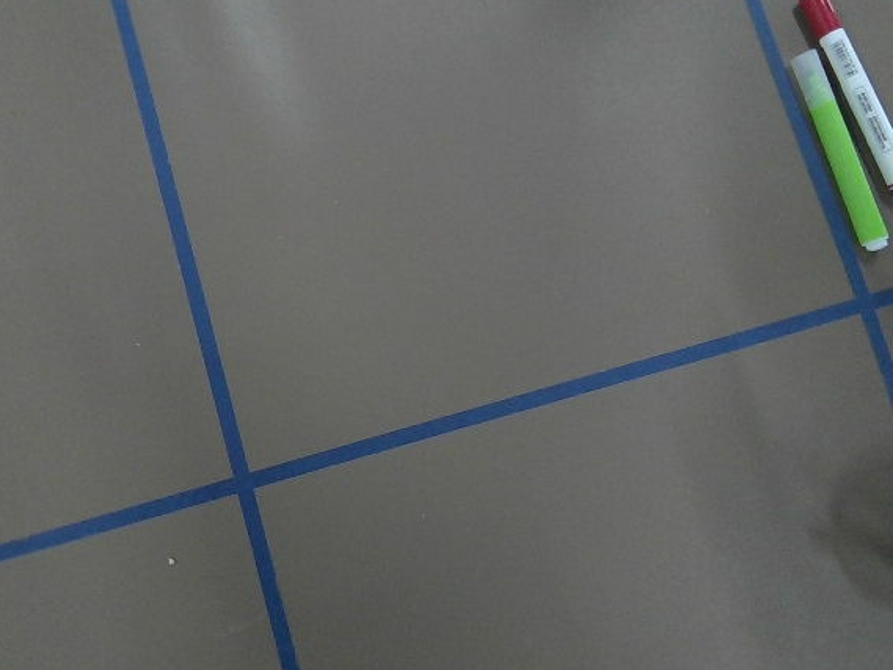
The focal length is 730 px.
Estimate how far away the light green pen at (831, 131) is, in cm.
46.6
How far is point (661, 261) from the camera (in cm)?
45.9
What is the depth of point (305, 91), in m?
0.47
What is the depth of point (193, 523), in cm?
44.0
